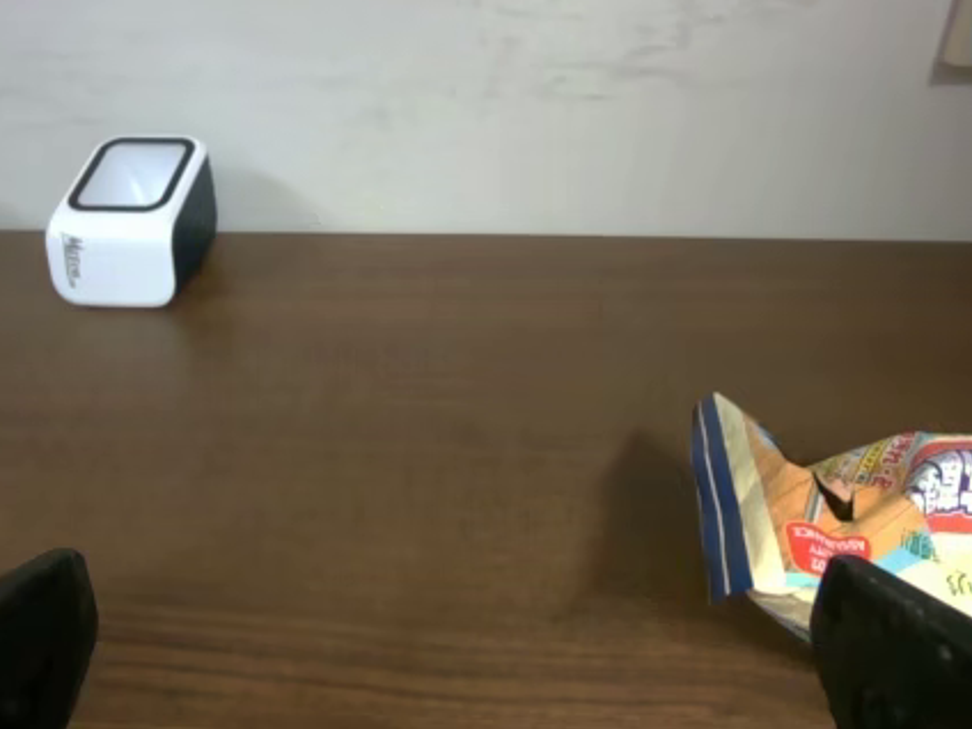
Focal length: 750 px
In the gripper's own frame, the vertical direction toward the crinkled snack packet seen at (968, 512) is down.
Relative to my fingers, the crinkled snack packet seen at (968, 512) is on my right.
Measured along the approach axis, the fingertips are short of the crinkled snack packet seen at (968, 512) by 0.15 meters.
